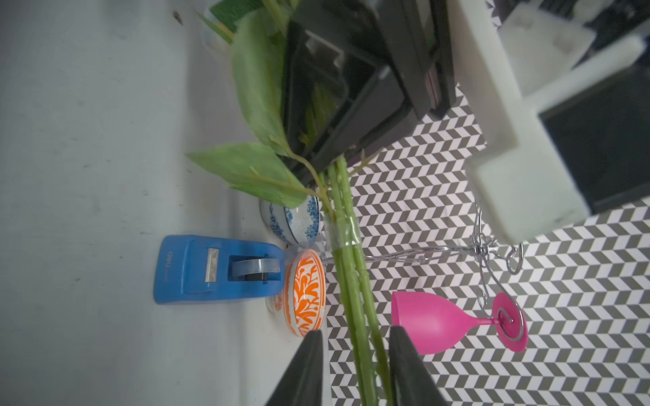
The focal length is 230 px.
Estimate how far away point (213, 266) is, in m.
0.20
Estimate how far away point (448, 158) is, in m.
0.55
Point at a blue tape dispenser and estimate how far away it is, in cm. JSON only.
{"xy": [206, 268], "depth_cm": 19.5}
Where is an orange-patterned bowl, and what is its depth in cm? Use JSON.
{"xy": [296, 305], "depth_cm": 32.7}
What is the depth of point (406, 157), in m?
0.57
